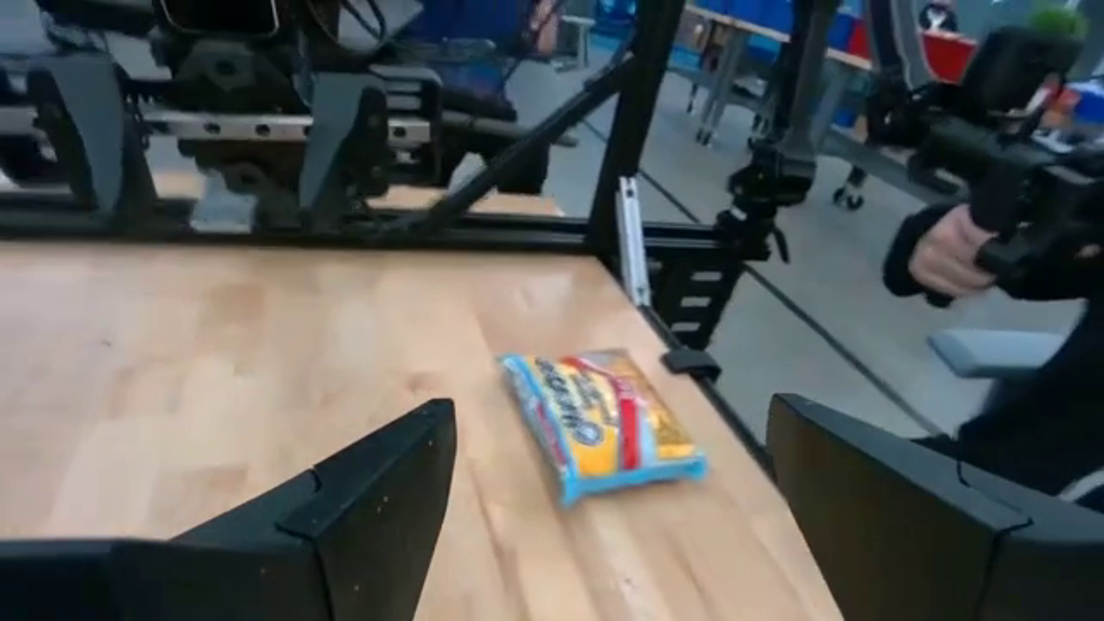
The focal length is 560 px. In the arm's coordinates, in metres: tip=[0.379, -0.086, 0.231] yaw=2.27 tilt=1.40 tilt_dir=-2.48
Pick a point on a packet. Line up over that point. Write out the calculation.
Packet: pixel (614, 440)
Spot straight below the gripper: below the picture
Error right in the picture ≈ 0.068 m
Error up in the picture ≈ 0.208 m
Picture right, in the arm's axes = (cos(yaw), sin(yaw)) = (cos(2.27), sin(2.27)) = (-0.644, 0.765)
Picture up, in the arm's axes = (-sin(yaw), cos(yaw)) = (-0.765, -0.644)
Move = error right × picture right + error up × picture up = 0.068 × (-0.644, 0.765) + 0.208 × (-0.765, -0.644) = (-0.203, -0.082) m
Goal = tip + move = (0.379, -0.086) + (-0.203, -0.082) = (0.176, -0.168) m
Length of the move = √((-0.203)² + (-0.082)²) = 0.219 m
Lined up to begin with (within 0.02 m)? 0.219 ≥ 0.02, so no
